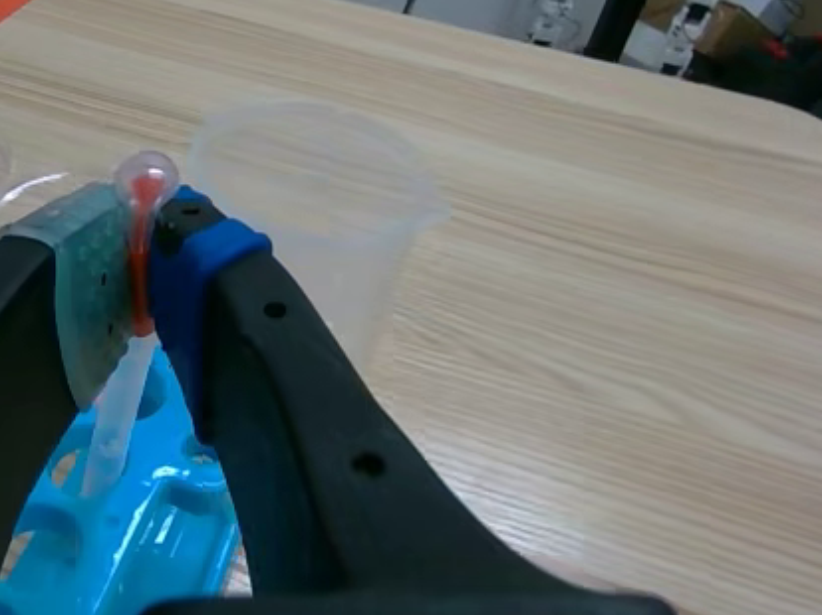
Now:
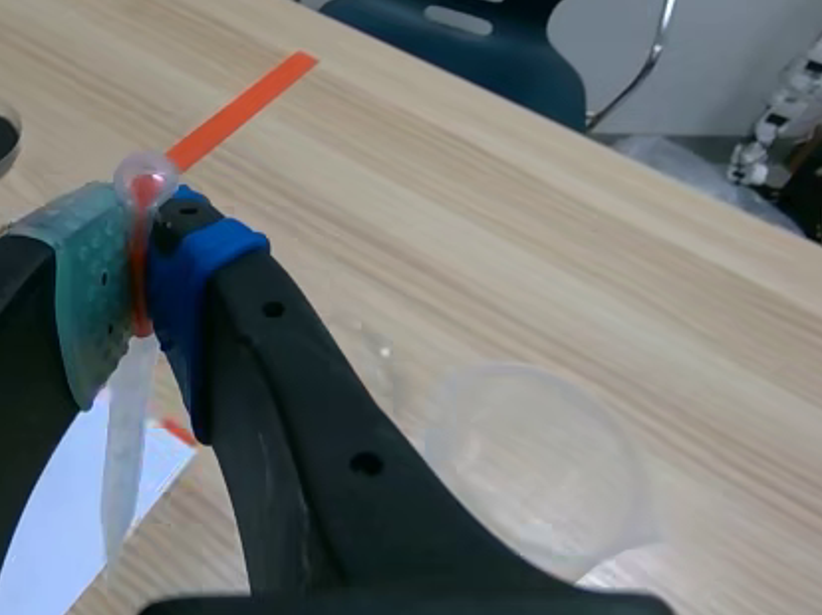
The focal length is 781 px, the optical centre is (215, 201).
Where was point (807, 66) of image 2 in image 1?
out of view
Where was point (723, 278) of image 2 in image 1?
[498, 90]
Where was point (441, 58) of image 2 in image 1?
hidden
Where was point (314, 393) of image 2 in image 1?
on the gripper
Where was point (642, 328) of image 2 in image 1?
[430, 139]
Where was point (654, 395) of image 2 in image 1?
[452, 190]
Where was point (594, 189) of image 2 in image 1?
[364, 39]
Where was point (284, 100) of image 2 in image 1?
[33, 7]
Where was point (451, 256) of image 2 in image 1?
[228, 109]
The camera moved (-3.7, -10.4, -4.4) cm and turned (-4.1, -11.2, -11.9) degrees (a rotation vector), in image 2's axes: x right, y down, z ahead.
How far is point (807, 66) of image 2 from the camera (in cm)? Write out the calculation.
In image 1: out of view, so can't triangulate
Depth ~ 149.8 cm
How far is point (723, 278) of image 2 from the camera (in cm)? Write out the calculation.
In image 1: (498, 90)
Lens distortion: too large to triangulate
Depth ~ 48.6 cm
